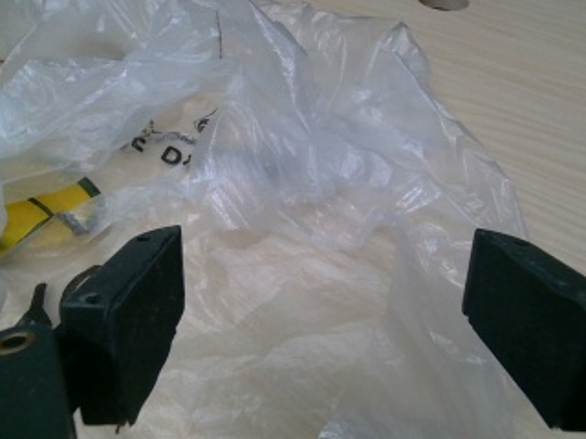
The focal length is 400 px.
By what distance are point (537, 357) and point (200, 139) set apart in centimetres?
18.8

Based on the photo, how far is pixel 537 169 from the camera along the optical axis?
23.9 centimetres

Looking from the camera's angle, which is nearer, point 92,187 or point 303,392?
point 303,392

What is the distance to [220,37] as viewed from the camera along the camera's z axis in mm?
215

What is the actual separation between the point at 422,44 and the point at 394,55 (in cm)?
10.5

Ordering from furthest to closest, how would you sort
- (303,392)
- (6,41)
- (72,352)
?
1. (6,41)
2. (303,392)
3. (72,352)

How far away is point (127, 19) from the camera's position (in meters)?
0.26

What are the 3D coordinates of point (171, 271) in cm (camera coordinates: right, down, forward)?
(-2.8, 1.2, 9.1)

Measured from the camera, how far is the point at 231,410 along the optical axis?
0.15 meters

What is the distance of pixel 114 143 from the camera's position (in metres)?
0.20

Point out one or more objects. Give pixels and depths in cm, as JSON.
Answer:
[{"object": "plastic bag", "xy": [282, 183], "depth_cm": 21.1}, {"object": "yellow packet", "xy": [35, 220], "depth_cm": 19.3}]

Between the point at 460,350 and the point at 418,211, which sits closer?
the point at 460,350

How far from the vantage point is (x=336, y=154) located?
0.20 m

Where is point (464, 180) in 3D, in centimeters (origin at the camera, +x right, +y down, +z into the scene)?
(9.2, -2.1, 21.5)

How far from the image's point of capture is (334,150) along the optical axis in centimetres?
20.3

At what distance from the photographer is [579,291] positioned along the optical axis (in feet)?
0.23

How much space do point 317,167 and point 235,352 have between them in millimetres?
96

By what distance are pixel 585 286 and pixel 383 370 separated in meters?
0.10
